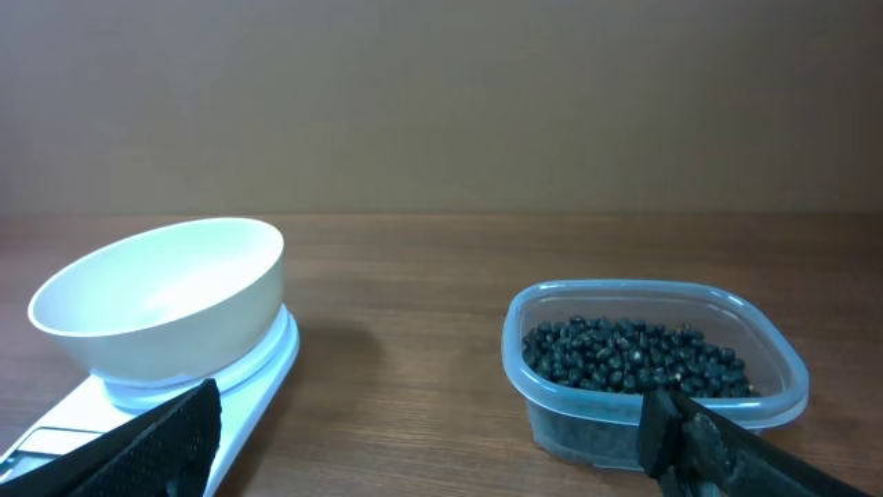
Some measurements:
(1) is the white scale @ (255, 373) more right than the gripper fingers
Yes or no?
Solution: No.
(2) Forward distance along the gripper's pointing direction, fingertips to the white scale @ (255, 373) in inches? Just the number.
Solution: 7.5
